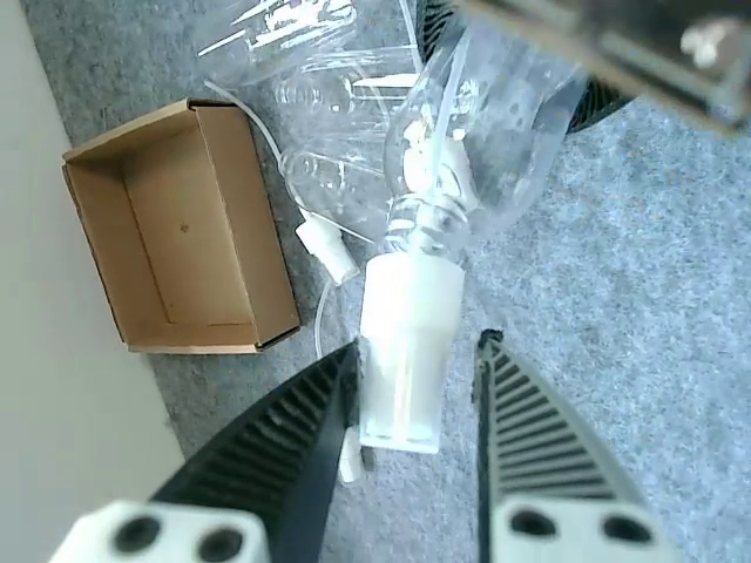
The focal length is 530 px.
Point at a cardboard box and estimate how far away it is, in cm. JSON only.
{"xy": [168, 192], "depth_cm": 40.1}
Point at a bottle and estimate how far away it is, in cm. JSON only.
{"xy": [481, 123], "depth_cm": 13.1}
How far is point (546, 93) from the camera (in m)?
0.141
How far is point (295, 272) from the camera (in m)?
0.354
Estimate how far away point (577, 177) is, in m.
0.237
